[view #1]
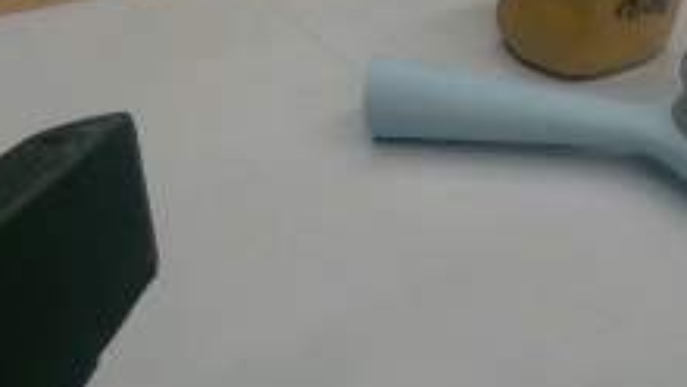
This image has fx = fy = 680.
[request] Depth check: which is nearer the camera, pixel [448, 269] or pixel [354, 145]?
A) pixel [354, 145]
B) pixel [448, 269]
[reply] B) pixel [448, 269]
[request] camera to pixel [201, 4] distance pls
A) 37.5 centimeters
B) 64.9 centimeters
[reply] A) 37.5 centimeters
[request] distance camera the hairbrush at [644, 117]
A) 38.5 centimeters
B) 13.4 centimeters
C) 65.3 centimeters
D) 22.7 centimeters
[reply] D) 22.7 centimeters
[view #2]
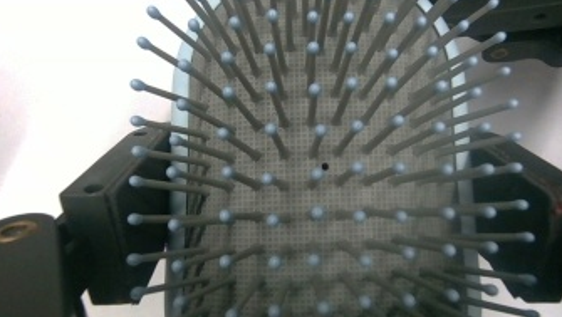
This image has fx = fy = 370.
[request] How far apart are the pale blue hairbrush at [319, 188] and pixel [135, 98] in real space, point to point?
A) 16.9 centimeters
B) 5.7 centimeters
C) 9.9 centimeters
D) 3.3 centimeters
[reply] C) 9.9 centimeters
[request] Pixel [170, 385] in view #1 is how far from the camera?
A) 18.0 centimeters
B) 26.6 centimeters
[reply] A) 18.0 centimeters
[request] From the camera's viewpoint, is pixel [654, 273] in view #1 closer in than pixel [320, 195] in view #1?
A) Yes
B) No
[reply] A) Yes
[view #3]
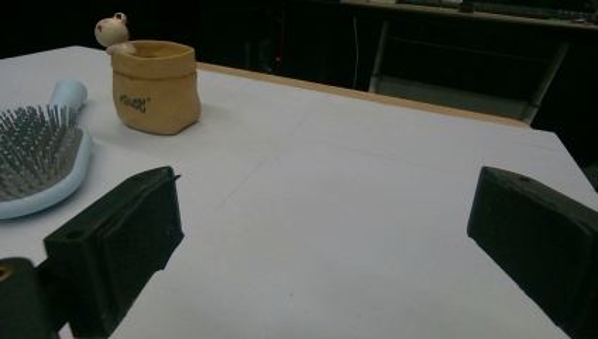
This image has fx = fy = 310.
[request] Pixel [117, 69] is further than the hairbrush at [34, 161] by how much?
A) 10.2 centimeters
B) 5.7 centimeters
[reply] B) 5.7 centimeters
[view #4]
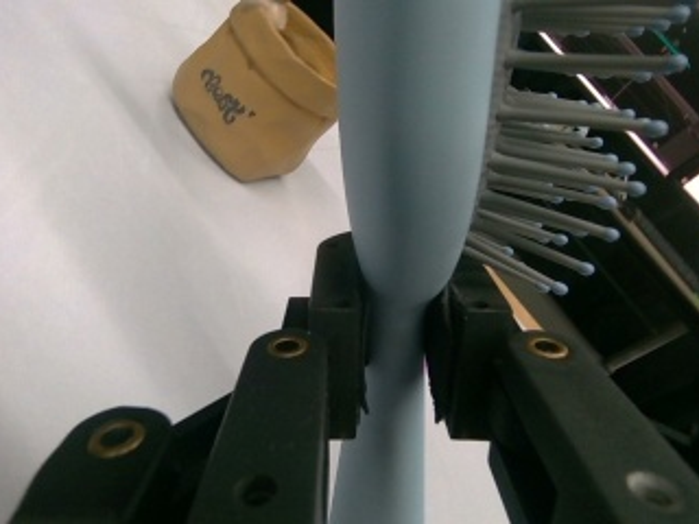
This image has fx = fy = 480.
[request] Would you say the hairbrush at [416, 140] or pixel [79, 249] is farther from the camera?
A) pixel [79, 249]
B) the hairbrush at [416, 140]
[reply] A) pixel [79, 249]
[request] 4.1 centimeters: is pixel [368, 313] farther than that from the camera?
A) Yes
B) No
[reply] A) Yes
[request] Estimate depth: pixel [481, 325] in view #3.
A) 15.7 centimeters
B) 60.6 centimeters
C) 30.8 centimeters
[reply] A) 15.7 centimeters
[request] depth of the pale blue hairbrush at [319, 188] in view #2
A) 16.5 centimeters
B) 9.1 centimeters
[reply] B) 9.1 centimeters
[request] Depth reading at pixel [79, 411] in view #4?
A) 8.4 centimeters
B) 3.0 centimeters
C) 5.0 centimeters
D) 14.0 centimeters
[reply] D) 14.0 centimeters
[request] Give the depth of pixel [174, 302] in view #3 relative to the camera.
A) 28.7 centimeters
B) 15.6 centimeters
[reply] B) 15.6 centimeters
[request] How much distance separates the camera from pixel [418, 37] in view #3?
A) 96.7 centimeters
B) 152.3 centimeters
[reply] B) 152.3 centimeters
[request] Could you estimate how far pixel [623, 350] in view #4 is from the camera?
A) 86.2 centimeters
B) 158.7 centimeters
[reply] B) 158.7 centimeters
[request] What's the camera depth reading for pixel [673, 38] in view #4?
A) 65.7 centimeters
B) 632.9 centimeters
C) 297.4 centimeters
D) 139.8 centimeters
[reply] D) 139.8 centimeters
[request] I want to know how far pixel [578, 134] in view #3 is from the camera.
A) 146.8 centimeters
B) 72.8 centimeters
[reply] A) 146.8 centimeters
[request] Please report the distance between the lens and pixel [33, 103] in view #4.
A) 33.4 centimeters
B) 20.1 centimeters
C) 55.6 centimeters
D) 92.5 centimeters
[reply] B) 20.1 centimeters
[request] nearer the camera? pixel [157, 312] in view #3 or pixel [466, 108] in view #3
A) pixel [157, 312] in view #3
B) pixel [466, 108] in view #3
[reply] A) pixel [157, 312] in view #3
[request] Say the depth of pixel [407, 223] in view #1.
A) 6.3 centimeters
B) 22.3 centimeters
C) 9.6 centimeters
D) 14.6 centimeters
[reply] B) 22.3 centimeters
